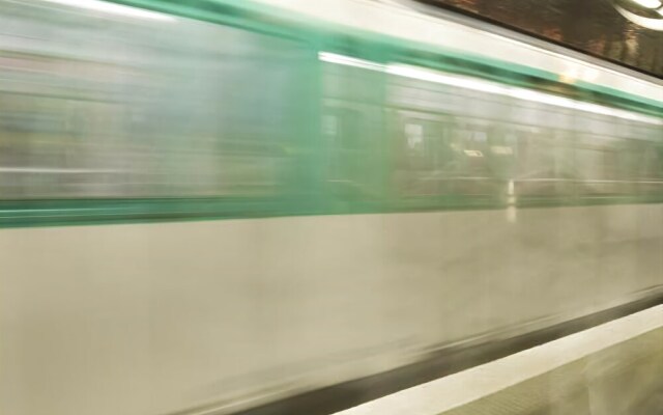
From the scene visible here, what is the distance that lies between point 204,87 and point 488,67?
1.96 meters

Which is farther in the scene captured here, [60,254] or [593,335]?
[593,335]

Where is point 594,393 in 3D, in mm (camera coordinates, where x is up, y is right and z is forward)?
(-1241, 1753, 4449)

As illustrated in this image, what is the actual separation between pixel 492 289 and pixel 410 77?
142cm

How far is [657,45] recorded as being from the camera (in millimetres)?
6188

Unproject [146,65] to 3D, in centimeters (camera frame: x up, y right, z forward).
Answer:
(53, -69, 248)

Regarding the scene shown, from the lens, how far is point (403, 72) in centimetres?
339

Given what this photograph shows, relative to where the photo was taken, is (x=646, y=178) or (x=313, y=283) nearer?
(x=313, y=283)

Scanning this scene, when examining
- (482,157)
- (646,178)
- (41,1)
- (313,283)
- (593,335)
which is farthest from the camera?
(646,178)

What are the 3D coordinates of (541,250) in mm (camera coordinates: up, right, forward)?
(-285, 1391, 4418)

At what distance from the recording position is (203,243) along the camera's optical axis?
2.65 meters

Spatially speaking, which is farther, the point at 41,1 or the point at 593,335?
the point at 593,335

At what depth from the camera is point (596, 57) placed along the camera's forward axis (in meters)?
5.12

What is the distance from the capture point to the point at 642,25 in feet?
19.7

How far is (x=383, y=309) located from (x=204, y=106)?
1405 millimetres

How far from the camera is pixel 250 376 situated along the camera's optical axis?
2826 millimetres

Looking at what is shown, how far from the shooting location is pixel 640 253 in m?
5.71

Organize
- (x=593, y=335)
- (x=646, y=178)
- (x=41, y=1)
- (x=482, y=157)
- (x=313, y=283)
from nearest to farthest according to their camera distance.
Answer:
(x=41, y=1) < (x=313, y=283) < (x=482, y=157) < (x=593, y=335) < (x=646, y=178)

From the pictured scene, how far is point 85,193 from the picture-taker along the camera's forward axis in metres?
2.32

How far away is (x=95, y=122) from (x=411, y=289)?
6.12 ft

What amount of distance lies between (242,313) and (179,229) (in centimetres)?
47

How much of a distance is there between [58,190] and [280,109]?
1007mm

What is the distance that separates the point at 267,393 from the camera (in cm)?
287
